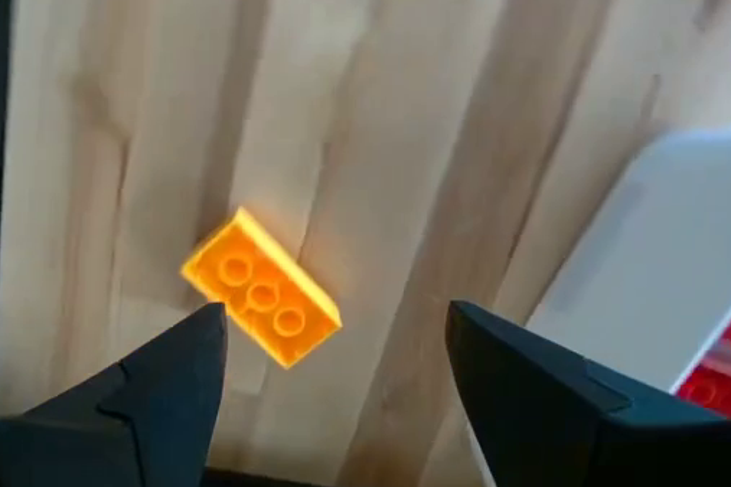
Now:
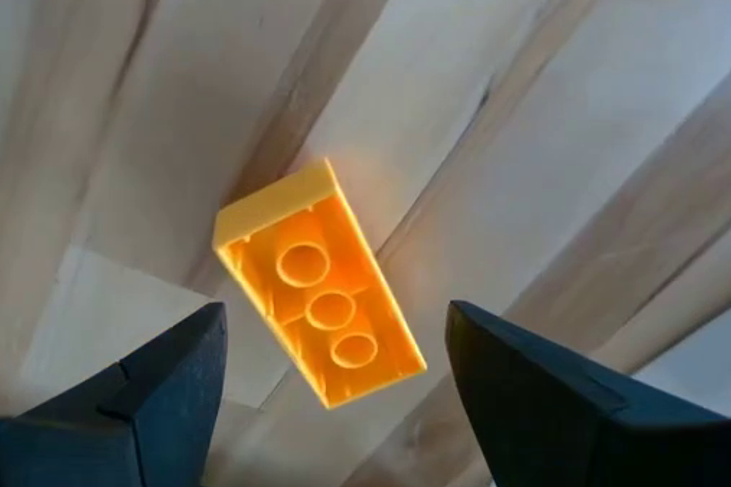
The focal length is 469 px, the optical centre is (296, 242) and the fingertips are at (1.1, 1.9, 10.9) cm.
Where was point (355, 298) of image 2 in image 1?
[276, 285]
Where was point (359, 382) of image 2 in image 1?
[302, 345]
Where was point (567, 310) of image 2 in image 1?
[454, 276]
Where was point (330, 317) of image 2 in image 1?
[265, 301]
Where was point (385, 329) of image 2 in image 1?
[303, 302]
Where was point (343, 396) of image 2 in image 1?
[294, 357]
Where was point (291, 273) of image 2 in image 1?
[229, 274]
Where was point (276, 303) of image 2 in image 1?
[231, 300]
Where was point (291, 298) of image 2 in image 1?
[239, 295]
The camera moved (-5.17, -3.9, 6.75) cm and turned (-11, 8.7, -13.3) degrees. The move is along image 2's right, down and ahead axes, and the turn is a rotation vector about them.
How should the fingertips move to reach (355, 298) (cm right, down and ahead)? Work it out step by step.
Same point in image 1: (276, 285)
Lens distortion: small
Corrected for the turn = (276, 285) rotated by (11, -8.7, 13.3) degrees = (205, 181)
Disparity in x = 205 - 355 = -150 px
Pixels from centre = 205 - 296 = -91 px
Depth = (focal length * move right - pixels from centre * move ahead) / disparity = (469 * (-5.17) - (-91) * 6.75) / (-150) = (-2424.73 - (-614.25)) / (-150) = -1810.48 / (-150) = 12.1 cm
Right of the camera = (x - centre x) * depth / focal length = (355 - 296) * 12.1 / 469 = 1.5 cm
Down from the camera = (y - centre y) * depth / focal length = (298 - 242) * 12.1 / 469 = 1.4 cm
From the fingertips = (right, down, depth) - fingertips = (1.5, 1.4, 12.1) - (1.1, 1.9, 10.9) = (0.4, -0.5, 1.2) cm
If I closed now, would that point be between the fingertips? maybe
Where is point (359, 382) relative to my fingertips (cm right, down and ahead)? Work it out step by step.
Same point in image 1: (302, 345)
Lens distortion: small
Corrected for the turn = (302, 345) rotated by (11, -8.7, 13.3) degrees = (218, 245)
Disparity in x = 218 - 359 = -141 px
Pixels from centre = 218 - 296 = -78 px
Depth = (focal length * move right - pixels from centre * move ahead) / disparity = (469 * (-5.17) - (-78) * 6.75) / (-141) = (-2424.73 - (-526.5)) / (-141) = -1898.23 / (-141) = 13.5 cm
Right of the camera = (x - centre x) * depth / focal length = (359 - 296) * 13.5 / 469 = 1.8 cm
Down from the camera = (y - centre y) * depth / focal length = (382 - 242) * 13.5 / 469 = 4.0 cm
From the fingertips = (right, down, depth) - fingertips = (1.8, 4.0, 13.5) - (1.1, 1.9, 10.9) = (0.7, 2.1, 2.6) cm
If I closed now, would that point be between the fingertips? no
